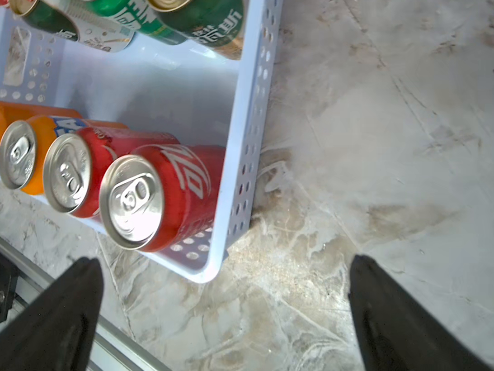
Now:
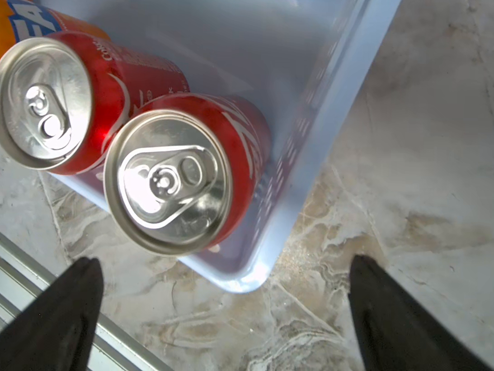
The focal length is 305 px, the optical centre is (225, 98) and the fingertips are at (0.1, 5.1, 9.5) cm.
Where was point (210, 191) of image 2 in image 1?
[153, 200]
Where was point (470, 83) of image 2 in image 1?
[381, 85]
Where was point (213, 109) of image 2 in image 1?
[154, 149]
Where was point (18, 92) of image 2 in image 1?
[57, 170]
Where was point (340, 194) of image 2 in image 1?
[309, 205]
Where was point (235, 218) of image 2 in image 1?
[179, 218]
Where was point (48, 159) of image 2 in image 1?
[74, 206]
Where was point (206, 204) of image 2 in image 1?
[153, 209]
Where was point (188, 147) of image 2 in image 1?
[139, 175]
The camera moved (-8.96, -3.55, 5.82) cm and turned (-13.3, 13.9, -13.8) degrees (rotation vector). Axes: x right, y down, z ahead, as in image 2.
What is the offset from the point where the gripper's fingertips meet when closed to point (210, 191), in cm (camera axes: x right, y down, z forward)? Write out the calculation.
Match in image 1: (153, 200)
Lens distortion: small
Without the rotation = (153, 200) rotated by (13.3, -13.9, 13.8) degrees = (58, 102)
Shift in x = 58 - 210 = -152 px
Pixels from centre = 58 - 225 = -167 px
Depth = (focal length * move right - pixels from centre * move ahead) / shift = (305 * (-8.96) - (-167) * 5.82) / (-152) = (-2732.8 - (-971.94)) / (-152) = -1760.86 / (-152) = 11.6 cm
Right of the camera ~ -0.6 cm
Down from the camera ~ 3.3 cm
From the fingertips = (right, down, depth) - fingertips = (-0.6, 3.3, 11.6) - (0.1, 5.1, 9.5) = (-0.7, -1.8, 2.1) cm
Would the fingertips close on that exact spot? no
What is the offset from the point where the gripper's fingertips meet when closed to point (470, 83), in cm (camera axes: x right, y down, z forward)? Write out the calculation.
Match in image 1: (381, 85)
Lens distortion: small
Without the rotation = (381, 85) rotated by (13.3, -13.9, 13.8) degrees = (306, 44)
Shift in x = 306 - 470 = -164 px
Pixels from centre = 306 - 225 = 81 px
Depth = (focal length * move right - pixels from centre * move ahead) / shift = (305 * (-8.96) - 81 * 5.82) / (-164) = (-2732.8 - 471.42) / (-164) = -3204.22 / (-164) = 19.5 cm
Right of the camera = (x - centre x) * depth / focal length = (470 - 225) * 19.5 / 305 = 15.7 cm
Down from the camera = (y - centre y) * depth / focal length = (83 - 98) * 19.5 / 305 = -1.0 cm
From the fingertips = (right, down, depth) - fingertips = (15.7, -1.0, 19.5) - (0.1, 5.1, 9.5) = (15.6, -6.1, 10.0) cm
Would the fingertips close on that exact spot? no
